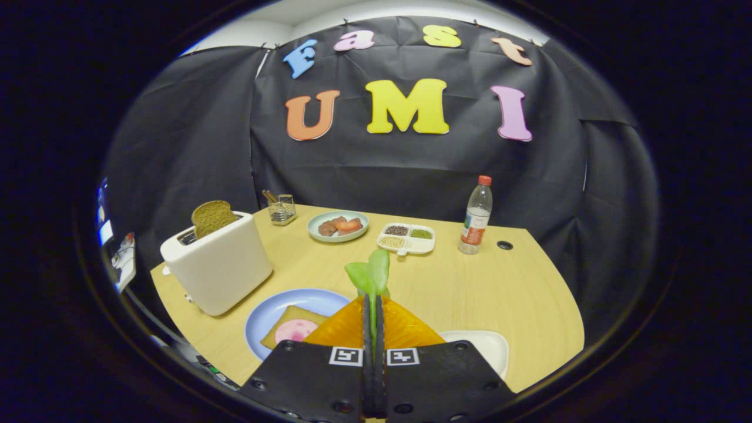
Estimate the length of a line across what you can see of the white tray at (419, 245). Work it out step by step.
Actual size ≈ 16.8 cm
Opposite edges: (378, 235), (434, 243)
Apparent size = √((434 − 378)² + (243 − 235)²) = 57 px
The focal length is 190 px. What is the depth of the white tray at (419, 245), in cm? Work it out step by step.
Depth = focal length × actual size / apparent size = 190 × 16.8 / 57 = 56.0 cm
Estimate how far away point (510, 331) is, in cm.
20.0
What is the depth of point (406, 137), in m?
0.746
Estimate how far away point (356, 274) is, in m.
0.160
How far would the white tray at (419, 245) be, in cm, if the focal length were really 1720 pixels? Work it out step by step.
Depth = focal length × actual size / apparent size = 1720 × 16.8 / 57 = 506.9 cm
